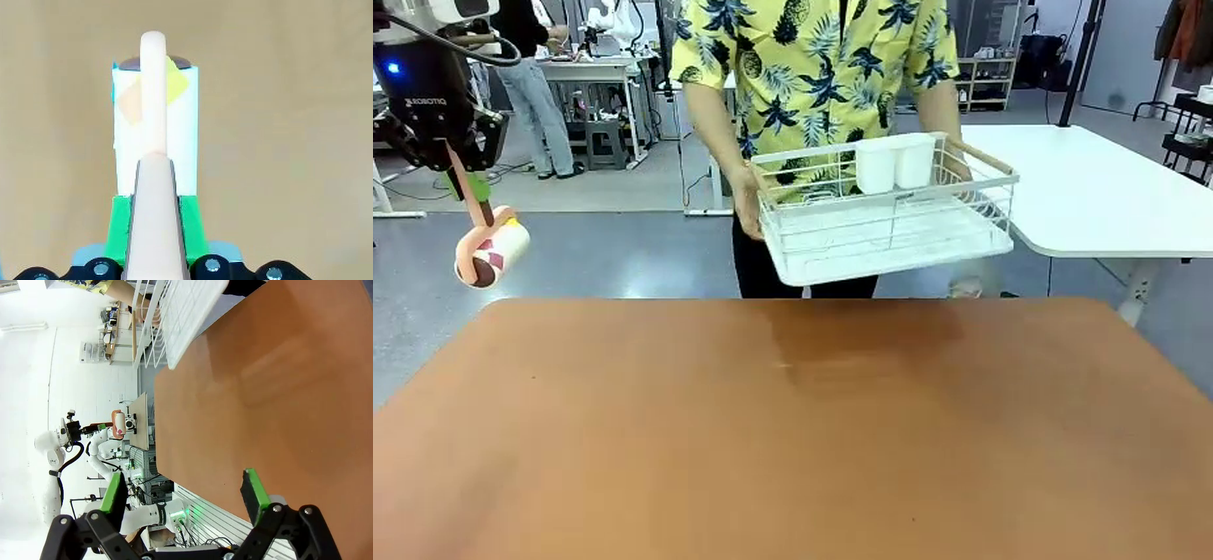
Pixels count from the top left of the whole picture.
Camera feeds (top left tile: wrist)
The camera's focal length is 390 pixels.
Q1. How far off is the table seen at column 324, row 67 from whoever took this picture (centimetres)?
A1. Roughly 45.8 cm.

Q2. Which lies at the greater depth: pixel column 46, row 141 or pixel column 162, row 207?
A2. pixel column 46, row 141

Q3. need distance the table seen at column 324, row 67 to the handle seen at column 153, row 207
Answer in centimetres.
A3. Estimated: 38.7 cm.

